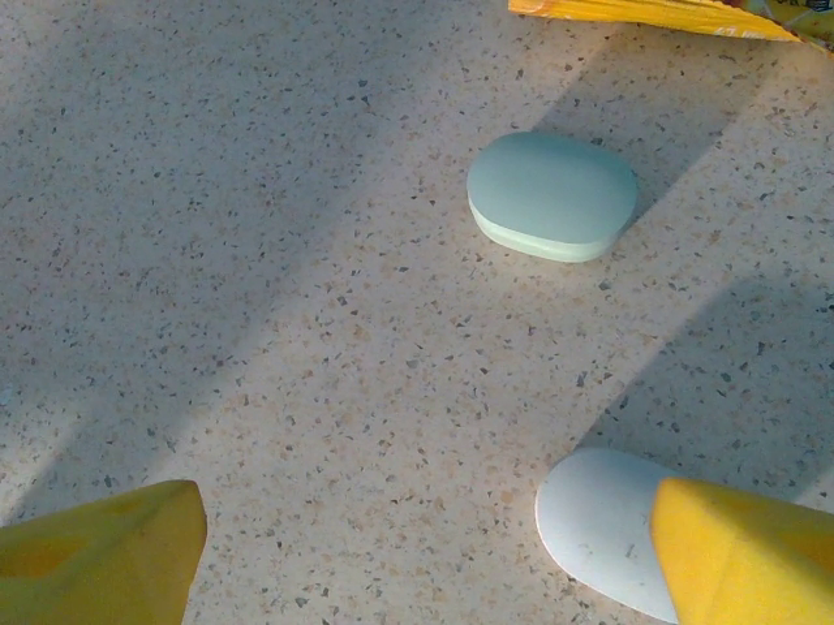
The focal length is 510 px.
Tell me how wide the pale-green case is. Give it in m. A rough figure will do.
About 0.06 metres.
